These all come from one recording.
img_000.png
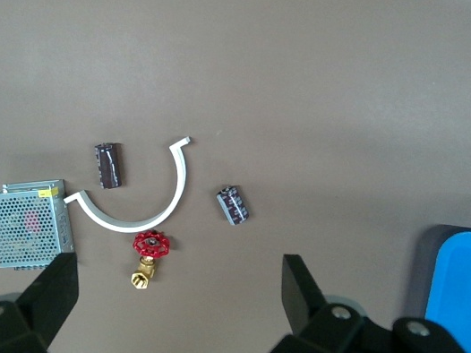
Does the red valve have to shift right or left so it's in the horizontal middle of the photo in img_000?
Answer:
right
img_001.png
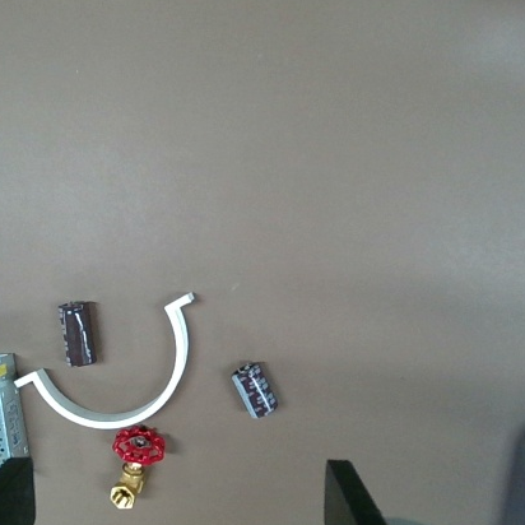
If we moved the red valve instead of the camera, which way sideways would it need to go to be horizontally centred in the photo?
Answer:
right
